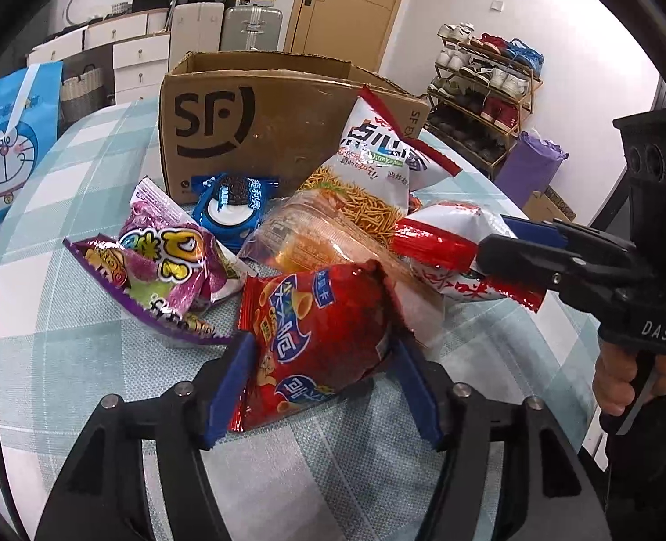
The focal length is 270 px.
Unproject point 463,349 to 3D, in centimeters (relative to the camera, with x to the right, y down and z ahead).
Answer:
(8.7, 5.3, 16.0)

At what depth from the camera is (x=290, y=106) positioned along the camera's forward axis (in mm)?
153

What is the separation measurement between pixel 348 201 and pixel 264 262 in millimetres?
55

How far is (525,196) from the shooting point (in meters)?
1.131

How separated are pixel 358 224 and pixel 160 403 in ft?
0.383

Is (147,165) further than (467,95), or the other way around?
(467,95)

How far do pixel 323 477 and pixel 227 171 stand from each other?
198 millimetres

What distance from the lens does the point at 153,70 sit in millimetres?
993

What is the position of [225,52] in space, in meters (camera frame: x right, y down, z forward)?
(-0.112, -0.230, 0.199)

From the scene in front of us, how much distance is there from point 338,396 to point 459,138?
1835 mm

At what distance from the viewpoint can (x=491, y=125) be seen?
120.5cm

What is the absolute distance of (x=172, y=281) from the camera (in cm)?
9.9

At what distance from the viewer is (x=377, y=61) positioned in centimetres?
213.4

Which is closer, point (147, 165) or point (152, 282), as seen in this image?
point (152, 282)

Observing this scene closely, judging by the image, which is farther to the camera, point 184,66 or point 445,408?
point 184,66

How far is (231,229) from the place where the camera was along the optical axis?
0.149 m

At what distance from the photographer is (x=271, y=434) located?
0.105 metres

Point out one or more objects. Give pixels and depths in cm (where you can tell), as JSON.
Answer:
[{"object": "red snack bag", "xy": [319, 337], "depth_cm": 9.1}, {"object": "tabletop", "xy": [91, 364]}]
